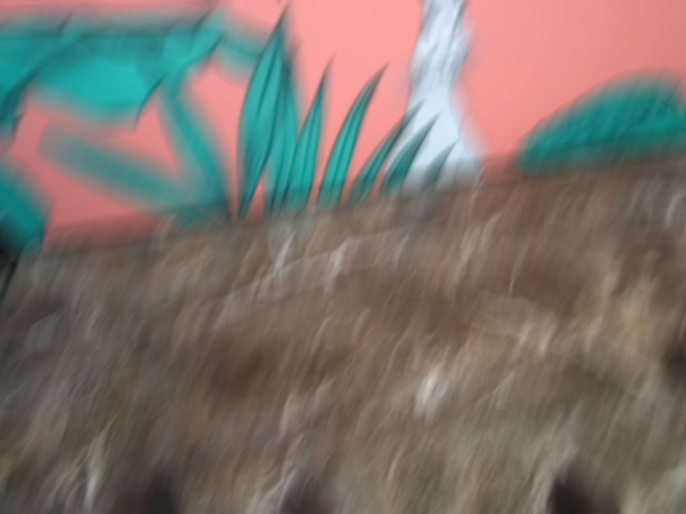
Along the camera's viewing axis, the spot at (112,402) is 33.0 cm out.
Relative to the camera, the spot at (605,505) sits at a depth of 7.3 cm.
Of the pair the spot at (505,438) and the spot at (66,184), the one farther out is the spot at (66,184).
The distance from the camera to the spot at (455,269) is 39.5 cm.
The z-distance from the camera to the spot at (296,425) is 30.6 cm.
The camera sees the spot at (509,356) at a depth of 33.0 cm.
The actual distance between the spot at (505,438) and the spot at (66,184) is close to 50.8 cm.
